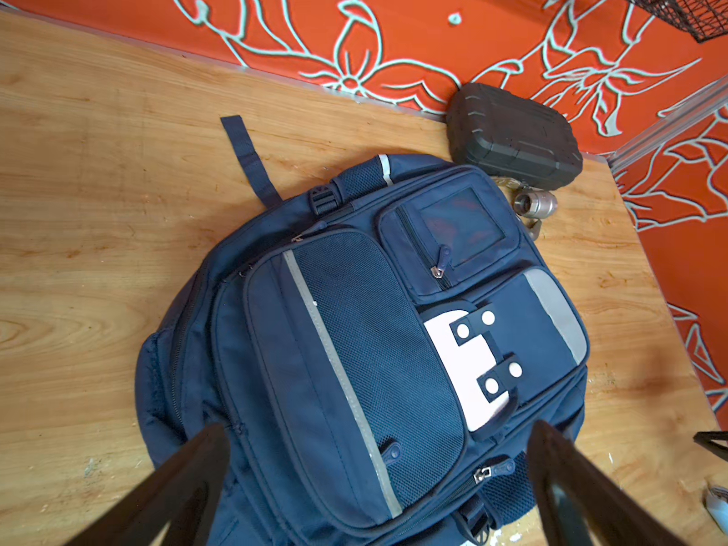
the navy backpack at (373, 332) range from camera: 0.294 m
